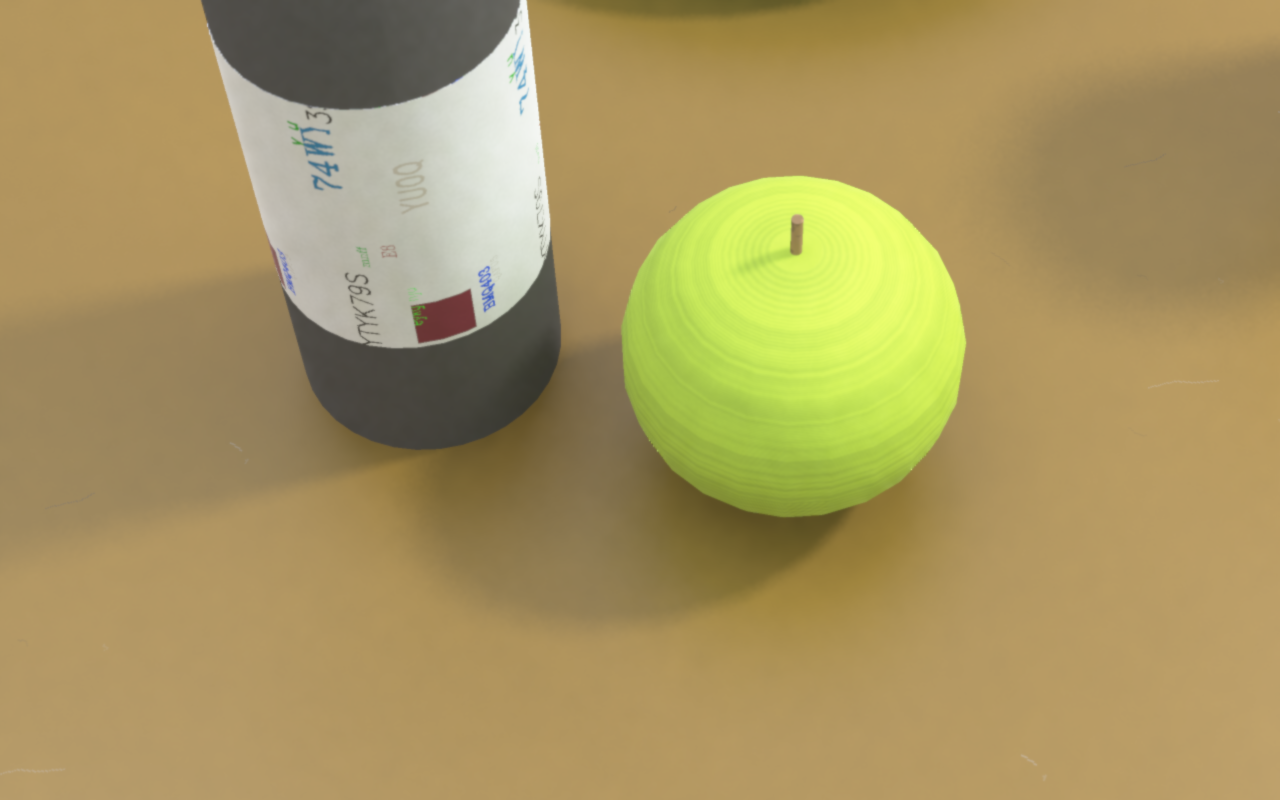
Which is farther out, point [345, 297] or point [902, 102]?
Point [902, 102].
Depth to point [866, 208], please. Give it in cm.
45.0 cm.
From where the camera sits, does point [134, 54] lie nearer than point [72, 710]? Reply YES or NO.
NO.
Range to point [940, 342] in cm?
44.4 cm.
